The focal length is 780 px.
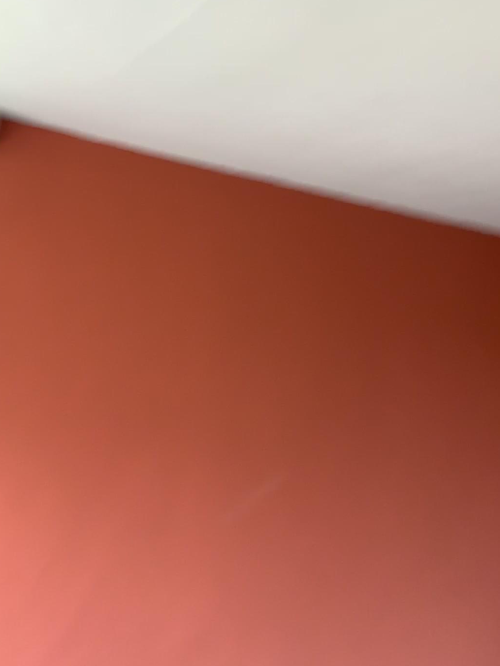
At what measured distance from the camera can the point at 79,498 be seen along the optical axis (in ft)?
6.77

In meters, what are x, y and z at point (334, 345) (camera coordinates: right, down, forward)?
(0.28, 0.04, 2.57)

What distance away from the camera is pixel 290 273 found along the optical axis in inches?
97.8

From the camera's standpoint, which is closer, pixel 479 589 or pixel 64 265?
pixel 64 265

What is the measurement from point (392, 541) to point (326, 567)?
29 cm

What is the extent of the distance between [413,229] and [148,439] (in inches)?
49.5

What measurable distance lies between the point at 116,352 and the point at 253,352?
0.46 m

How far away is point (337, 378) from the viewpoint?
257 centimetres

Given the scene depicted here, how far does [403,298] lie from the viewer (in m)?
2.75

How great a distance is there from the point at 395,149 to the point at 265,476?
41.1 inches

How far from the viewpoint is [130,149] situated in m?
2.18

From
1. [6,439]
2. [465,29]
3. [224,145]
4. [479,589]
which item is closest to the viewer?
[465,29]

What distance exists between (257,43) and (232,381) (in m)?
1.08

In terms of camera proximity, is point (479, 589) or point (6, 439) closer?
point (6, 439)

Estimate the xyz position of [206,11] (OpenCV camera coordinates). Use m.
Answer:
(-0.08, -0.59, 1.41)

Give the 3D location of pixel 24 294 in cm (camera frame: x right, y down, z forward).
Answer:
(-58, -10, 201)

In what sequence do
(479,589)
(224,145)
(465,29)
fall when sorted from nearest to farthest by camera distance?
(465,29) → (224,145) → (479,589)

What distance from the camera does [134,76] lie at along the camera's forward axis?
67.4 inches

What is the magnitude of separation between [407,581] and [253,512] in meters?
0.70

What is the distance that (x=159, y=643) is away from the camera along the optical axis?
2.17m

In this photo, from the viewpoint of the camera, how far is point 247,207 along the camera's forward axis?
7.90 feet

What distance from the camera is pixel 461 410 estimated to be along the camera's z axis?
2.90m
